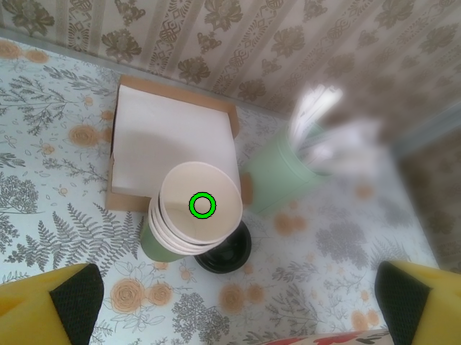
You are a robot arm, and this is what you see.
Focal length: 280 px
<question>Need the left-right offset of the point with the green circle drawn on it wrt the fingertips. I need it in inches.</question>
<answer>left 1.6in</answer>
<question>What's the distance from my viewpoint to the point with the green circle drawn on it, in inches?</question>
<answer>approximately 13.9in</answer>
